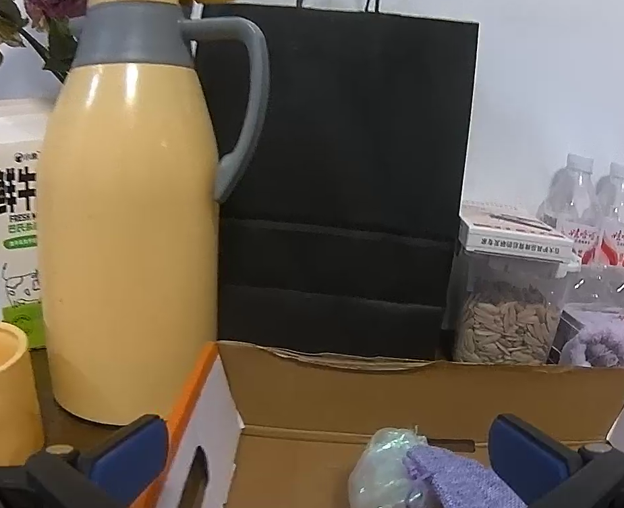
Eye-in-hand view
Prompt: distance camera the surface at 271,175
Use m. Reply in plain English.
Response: The surface at 271,175 appears at a camera distance of 0.455 metres.

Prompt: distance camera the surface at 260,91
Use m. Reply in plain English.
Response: Measured from the camera, the surface at 260,91 is 0.317 metres away.

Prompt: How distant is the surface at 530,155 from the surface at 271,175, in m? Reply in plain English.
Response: distance from the surface at 271,175 to the surface at 530,155 is roughly 0.305 metres

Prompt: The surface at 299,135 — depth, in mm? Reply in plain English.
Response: The range from the camera to the surface at 299,135 is 445 millimetres.

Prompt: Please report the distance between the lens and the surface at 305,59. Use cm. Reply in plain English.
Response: The depth of the surface at 305,59 is 43.0 centimetres.

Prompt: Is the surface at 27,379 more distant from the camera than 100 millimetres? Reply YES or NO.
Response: YES

